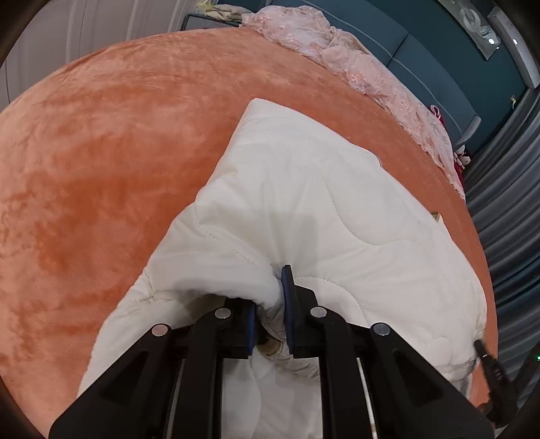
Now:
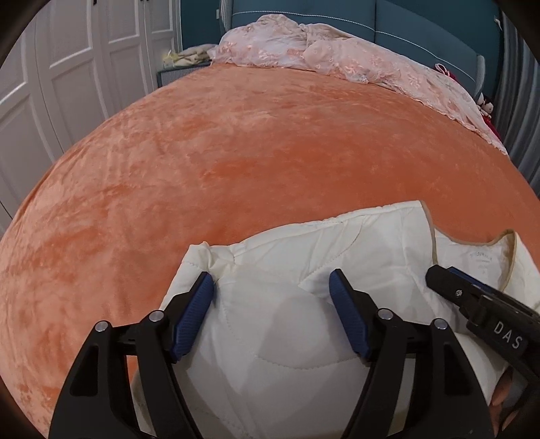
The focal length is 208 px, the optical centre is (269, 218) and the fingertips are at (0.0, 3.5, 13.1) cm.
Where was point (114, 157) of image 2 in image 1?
[176, 61]
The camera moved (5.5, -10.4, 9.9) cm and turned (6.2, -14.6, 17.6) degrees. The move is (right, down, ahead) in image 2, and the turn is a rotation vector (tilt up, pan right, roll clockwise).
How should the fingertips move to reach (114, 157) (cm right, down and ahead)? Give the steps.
Match in image 1: (176, 61)
Lens distortion: too large to triangulate
Estimated depth ≈ 21.3 cm
Right of the camera ≈ -21.0 cm
Down from the camera ≈ -8.2 cm
Offset = (right, down, depth) − fingertips = (-21.0, -8.2, 21.3) − (0.0, 3.5, 13.1) = (-21.0, -11.7, 8.2) cm
Between the fingers? no
